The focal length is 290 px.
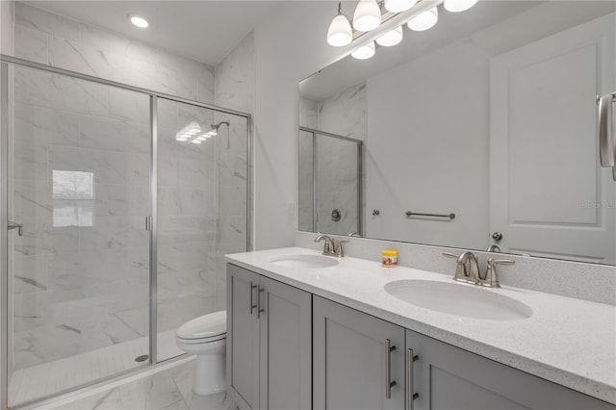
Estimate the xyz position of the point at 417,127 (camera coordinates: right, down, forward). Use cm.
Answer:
(52, -37, 135)

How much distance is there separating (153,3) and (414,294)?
262 cm

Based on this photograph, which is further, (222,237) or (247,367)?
(222,237)

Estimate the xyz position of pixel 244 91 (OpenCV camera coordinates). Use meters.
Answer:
(-0.57, -1.02, 2.59)

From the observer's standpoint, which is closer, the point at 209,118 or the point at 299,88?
the point at 299,88

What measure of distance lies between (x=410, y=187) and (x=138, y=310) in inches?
88.7

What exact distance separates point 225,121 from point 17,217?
1584mm

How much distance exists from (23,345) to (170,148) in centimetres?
170

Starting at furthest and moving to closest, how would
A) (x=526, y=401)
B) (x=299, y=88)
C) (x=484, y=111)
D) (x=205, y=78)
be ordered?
1. (x=205, y=78)
2. (x=299, y=88)
3. (x=484, y=111)
4. (x=526, y=401)

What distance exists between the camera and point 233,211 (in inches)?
101

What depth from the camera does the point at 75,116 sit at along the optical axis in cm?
219

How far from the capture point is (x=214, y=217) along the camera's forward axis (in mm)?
2635

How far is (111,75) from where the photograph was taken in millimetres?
2445

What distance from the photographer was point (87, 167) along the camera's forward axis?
2193 mm

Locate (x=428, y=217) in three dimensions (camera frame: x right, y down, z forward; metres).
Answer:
(0.55, 0.05, 1.29)

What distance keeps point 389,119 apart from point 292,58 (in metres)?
0.99

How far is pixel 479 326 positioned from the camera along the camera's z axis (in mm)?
669

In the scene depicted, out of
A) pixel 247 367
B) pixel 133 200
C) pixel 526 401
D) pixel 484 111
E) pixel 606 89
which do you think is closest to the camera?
pixel 526 401

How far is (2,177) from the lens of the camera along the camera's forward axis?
5.29 feet

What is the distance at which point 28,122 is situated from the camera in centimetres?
200

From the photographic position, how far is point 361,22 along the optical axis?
4.59ft

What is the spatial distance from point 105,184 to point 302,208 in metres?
1.61

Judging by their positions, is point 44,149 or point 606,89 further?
point 44,149
